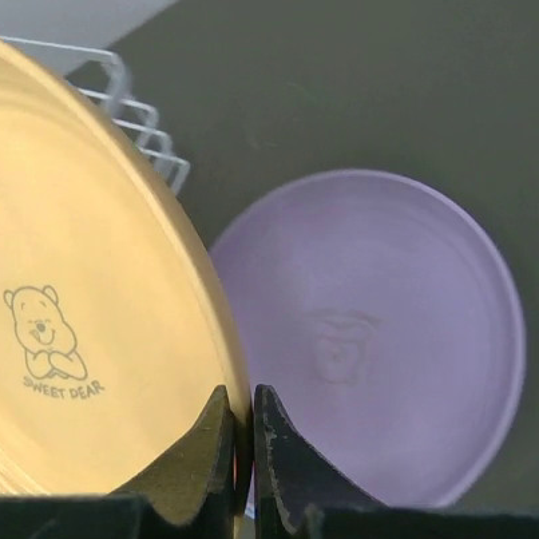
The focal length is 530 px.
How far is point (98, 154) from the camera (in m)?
0.144
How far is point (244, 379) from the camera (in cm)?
12.8
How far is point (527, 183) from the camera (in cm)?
29.2
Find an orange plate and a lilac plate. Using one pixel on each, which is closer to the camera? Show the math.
Orange plate: pixel (34, 317), depth ≈ 18.7 cm
Lilac plate: pixel (375, 300), depth ≈ 29.9 cm
Comparison: 18.7 < 29.9
Answer: orange plate
